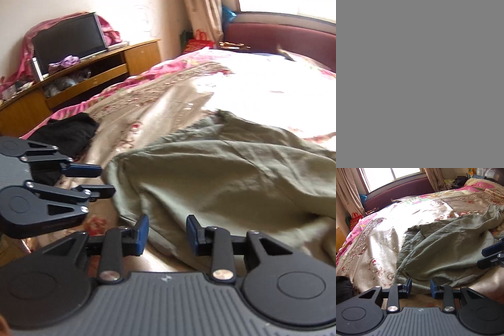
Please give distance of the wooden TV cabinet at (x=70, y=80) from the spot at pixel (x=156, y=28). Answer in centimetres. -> 139.9
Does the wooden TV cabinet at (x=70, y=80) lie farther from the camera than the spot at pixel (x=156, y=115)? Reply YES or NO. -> YES.
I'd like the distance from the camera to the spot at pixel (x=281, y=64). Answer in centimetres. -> 81.3
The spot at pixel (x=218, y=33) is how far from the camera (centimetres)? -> 177.8
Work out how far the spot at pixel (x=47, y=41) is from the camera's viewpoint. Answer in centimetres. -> 100.9
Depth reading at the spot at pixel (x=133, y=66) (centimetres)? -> 128.8
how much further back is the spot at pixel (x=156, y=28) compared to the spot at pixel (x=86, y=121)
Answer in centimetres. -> 134.1
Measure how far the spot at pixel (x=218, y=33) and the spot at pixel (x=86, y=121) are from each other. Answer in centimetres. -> 210.1
